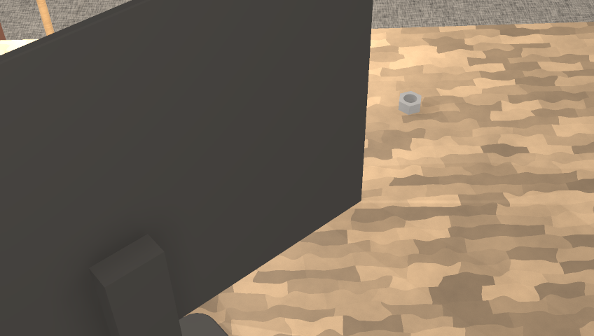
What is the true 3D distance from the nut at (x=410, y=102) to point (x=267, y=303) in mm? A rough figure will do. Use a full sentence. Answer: Point (x=267, y=303) lies at a distance from the nut at (x=410, y=102) of about 424 millimeters.
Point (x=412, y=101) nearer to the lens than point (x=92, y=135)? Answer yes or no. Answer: No
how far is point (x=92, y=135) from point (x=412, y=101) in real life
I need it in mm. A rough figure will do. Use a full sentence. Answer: A string stretched from point (x=412, y=101) to point (x=92, y=135) would measure 721 millimeters.
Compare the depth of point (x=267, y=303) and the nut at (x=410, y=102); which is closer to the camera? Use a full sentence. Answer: Looking at point (x=267, y=303) and the nut at (x=410, y=102), the camera sits closer to point (x=267, y=303).
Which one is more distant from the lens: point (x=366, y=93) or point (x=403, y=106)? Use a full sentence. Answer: Comparing point (x=366, y=93) with point (x=403, y=106), the object at greater depth is point (x=403, y=106).
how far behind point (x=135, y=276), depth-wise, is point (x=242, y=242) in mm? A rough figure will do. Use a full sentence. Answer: The front-to-back separation from point (x=135, y=276) back to point (x=242, y=242) is 121 millimeters.
